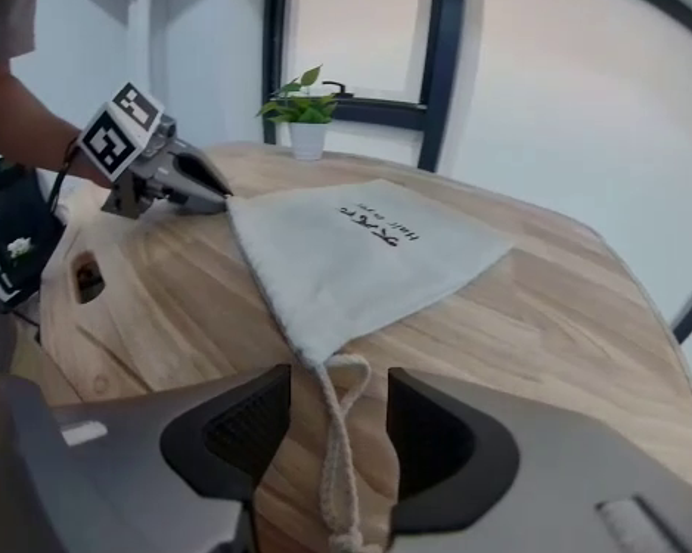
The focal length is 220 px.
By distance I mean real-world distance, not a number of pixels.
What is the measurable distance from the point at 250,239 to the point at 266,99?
48.93 inches

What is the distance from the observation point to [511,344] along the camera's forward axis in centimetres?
14.3

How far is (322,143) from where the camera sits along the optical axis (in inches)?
20.42

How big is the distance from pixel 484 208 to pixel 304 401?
43.5 centimetres

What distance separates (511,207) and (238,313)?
53.7cm

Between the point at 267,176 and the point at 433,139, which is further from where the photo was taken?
the point at 433,139

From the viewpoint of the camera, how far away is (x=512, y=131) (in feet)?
2.08

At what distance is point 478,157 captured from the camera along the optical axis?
75.0 centimetres

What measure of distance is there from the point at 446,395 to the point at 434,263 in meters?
0.16

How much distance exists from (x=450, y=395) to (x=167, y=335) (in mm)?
171

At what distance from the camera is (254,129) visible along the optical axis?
1.09 meters

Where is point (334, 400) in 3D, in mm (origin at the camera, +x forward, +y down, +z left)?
(110, 66, 6)

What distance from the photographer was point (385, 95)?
77.9 centimetres

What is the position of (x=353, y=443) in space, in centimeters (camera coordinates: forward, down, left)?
(9.6, 8.2, -0.3)

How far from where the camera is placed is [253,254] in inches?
7.76

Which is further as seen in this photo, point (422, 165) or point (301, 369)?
point (422, 165)

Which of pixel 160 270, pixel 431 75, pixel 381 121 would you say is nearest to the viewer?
pixel 160 270

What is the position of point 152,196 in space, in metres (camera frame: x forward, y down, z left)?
(0.227, -0.100, 0.253)

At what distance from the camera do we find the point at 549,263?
240 mm

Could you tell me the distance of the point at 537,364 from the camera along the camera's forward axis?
0.420 feet

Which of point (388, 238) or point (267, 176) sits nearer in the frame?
point (388, 238)

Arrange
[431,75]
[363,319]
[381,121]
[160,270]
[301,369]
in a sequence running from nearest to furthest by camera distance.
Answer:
[301,369] → [363,319] → [160,270] → [431,75] → [381,121]

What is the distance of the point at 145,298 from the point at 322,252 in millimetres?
162
